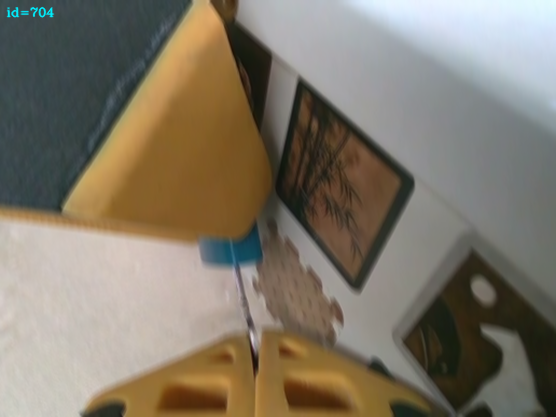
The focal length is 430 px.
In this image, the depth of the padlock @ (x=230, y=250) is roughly 8.6 centimeters.
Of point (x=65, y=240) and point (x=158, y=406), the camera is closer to point (x=158, y=406).
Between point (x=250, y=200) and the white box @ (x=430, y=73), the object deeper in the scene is point (x=250, y=200).
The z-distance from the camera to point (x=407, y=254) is 5.9 centimeters.
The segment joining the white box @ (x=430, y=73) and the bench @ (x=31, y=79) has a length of 4.7 centimeters.
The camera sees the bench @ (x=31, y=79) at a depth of 5.0 centimeters.
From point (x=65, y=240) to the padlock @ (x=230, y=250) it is 14.0 centimeters.
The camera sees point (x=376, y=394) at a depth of 6.8 centimeters.
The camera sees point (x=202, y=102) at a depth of 6.3 centimeters.
